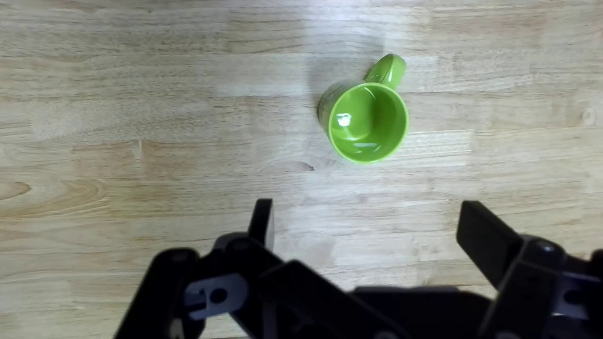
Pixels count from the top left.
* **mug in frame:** YES
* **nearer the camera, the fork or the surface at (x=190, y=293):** not in view
